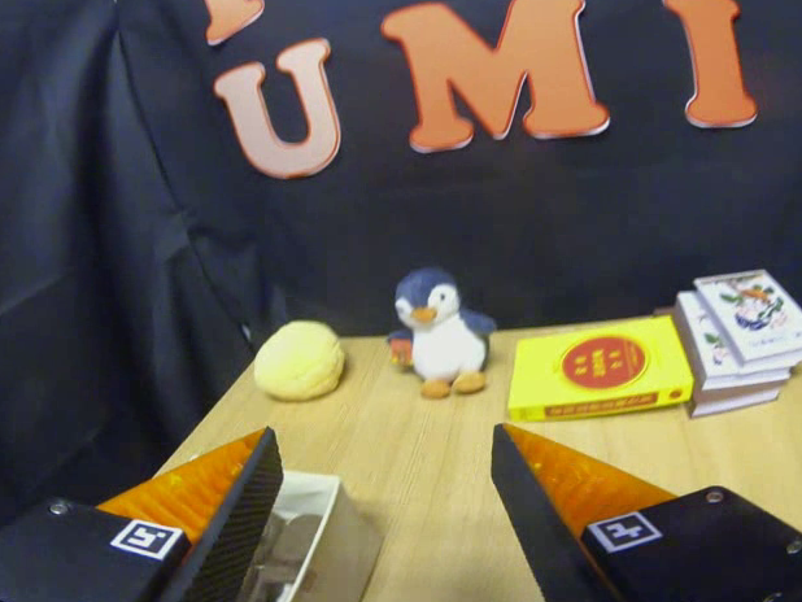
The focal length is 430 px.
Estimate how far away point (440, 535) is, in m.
0.40
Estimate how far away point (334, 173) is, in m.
0.90
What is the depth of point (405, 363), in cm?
71.6
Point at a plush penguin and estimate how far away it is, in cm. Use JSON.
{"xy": [440, 344], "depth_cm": 66.3}
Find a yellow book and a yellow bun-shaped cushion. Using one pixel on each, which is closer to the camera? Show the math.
Yellow book: pixel (602, 370), depth ≈ 54.2 cm
Yellow bun-shaped cushion: pixel (301, 357), depth ≈ 70.2 cm
Comparison: 54.2 < 70.2
Closer: yellow book
